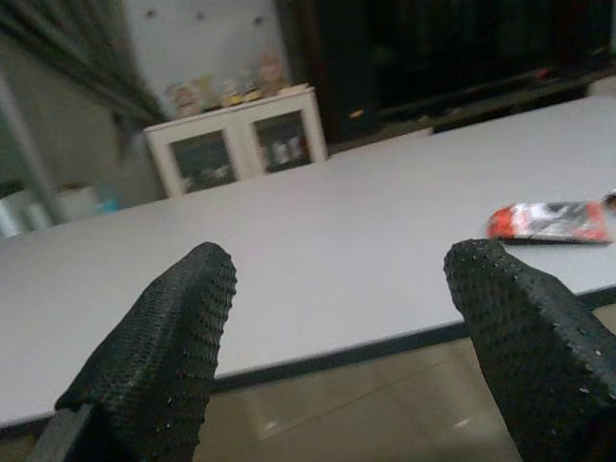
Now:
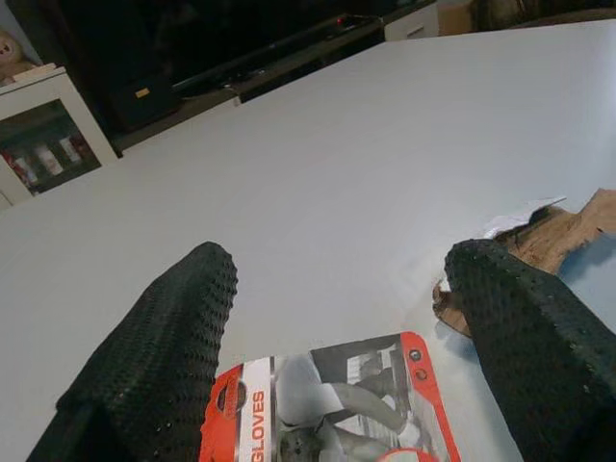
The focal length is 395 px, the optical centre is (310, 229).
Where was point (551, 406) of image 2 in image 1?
on the gripper
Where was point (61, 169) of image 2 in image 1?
[286, 160]
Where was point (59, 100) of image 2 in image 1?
[300, 111]
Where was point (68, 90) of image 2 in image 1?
[308, 105]
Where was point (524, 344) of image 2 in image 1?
on the gripper
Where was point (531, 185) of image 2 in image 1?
out of view
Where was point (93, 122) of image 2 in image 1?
[318, 130]
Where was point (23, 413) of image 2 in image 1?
[394, 234]
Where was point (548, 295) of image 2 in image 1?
on the gripper
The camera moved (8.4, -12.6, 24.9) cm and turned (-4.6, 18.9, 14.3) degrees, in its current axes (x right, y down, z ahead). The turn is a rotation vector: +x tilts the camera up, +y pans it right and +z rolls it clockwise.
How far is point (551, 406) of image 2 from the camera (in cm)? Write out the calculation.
In image 1: it moves with the camera, so can't triangulate
Depth ≈ 6.4 cm
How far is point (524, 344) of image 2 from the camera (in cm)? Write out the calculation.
In image 1: it moves with the camera, so can't triangulate
Depth ≈ 7.2 cm
